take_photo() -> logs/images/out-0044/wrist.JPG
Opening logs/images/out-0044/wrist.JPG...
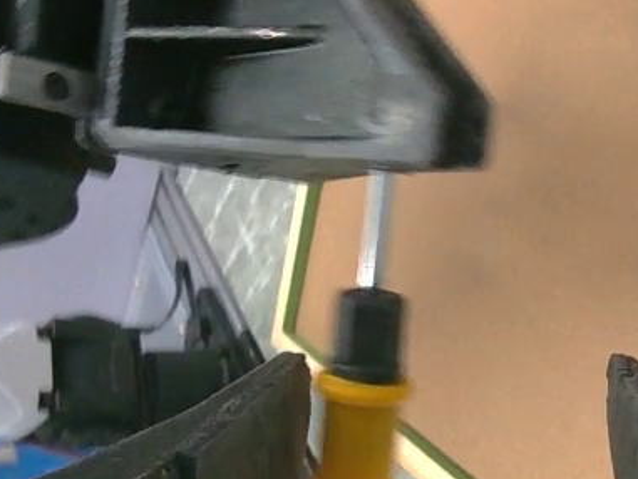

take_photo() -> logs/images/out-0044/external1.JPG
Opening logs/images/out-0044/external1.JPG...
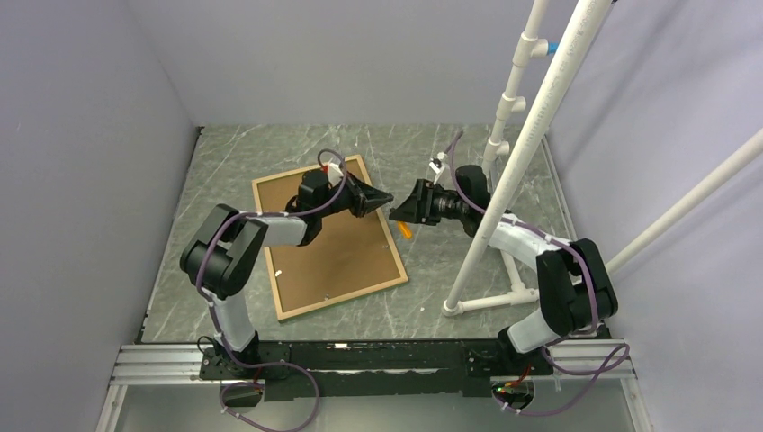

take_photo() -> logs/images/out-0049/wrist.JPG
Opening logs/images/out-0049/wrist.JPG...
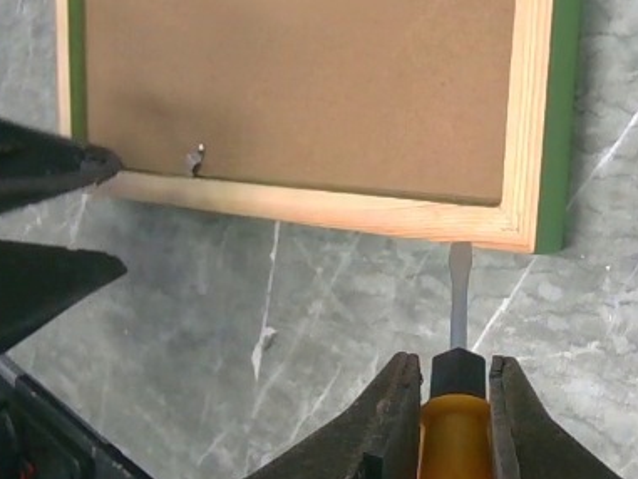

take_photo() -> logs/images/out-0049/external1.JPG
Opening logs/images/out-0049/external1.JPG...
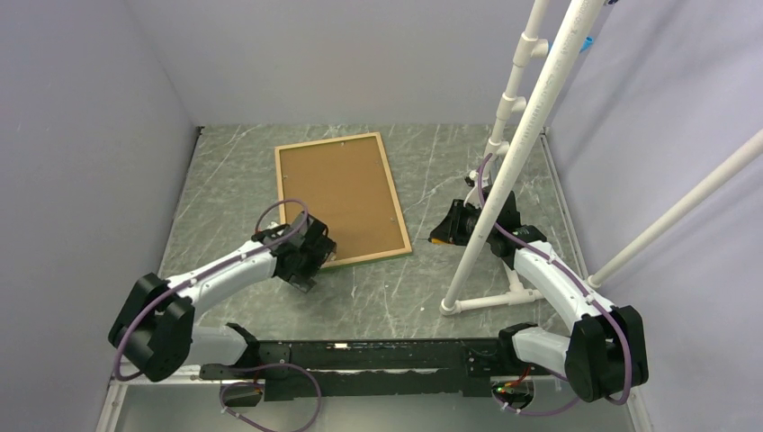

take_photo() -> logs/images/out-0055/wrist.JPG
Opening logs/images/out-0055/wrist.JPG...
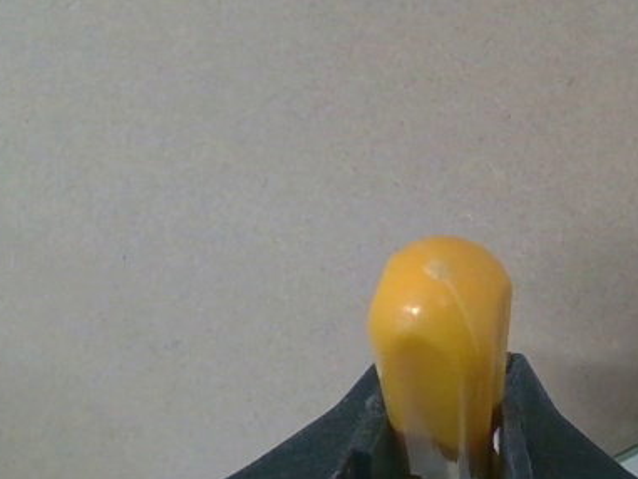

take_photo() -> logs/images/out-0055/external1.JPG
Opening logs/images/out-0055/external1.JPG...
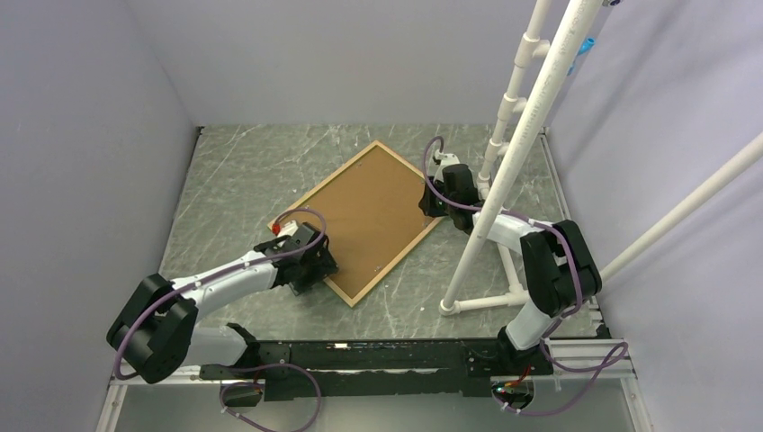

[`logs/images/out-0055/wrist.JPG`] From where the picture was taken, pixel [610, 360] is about 7.4 in away.
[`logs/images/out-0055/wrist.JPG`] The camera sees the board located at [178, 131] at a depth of 10.0 in.
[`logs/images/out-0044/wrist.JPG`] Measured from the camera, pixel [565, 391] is 10.9 in away.
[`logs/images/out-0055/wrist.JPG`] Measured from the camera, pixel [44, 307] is 10.7 in away.
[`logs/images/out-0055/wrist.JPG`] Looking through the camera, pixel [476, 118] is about 8.3 in away.
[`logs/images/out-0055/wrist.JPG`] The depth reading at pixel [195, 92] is 9.9 in.
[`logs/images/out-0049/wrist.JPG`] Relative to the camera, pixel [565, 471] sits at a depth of 3.1 in.
